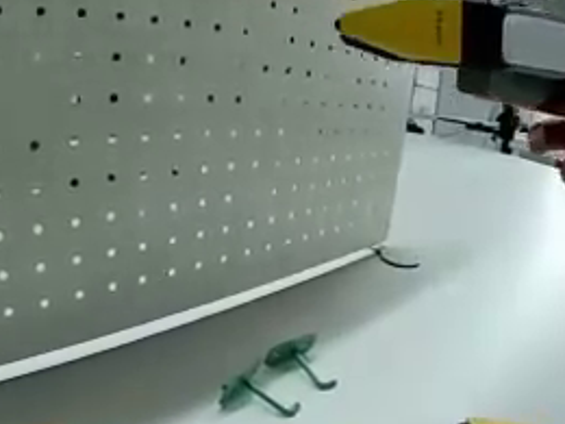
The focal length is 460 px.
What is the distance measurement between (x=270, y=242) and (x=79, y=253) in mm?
184

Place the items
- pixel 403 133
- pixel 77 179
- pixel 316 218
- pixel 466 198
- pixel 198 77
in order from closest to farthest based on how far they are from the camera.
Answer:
pixel 77 179
pixel 198 77
pixel 316 218
pixel 403 133
pixel 466 198

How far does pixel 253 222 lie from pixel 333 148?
0.115 m

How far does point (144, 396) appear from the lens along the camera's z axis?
0.895 feet

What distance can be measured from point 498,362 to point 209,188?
0.284 m

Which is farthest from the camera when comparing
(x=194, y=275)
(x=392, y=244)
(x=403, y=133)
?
(x=392, y=244)

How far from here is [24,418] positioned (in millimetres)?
228

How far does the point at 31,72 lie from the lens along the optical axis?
22.2 centimetres

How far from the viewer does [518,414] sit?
11.18 inches

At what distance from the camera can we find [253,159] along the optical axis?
370 mm

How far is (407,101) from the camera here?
0.524 metres

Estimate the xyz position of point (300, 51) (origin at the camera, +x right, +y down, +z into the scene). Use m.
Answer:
(0.016, -0.136, 0.372)

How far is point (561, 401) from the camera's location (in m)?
0.297

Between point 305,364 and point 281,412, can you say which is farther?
point 305,364

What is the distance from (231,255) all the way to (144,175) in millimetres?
115

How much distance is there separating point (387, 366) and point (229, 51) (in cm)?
26.7

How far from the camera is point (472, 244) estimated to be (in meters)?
0.639

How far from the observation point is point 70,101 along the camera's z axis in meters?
0.246

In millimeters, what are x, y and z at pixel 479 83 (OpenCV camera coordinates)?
(94, -61, 199)

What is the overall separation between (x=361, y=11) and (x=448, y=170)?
112.4 cm

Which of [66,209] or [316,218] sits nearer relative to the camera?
[66,209]

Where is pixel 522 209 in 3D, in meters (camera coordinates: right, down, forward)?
(0.513, -0.006, 0.888)

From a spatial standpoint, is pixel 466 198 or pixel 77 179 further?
pixel 466 198
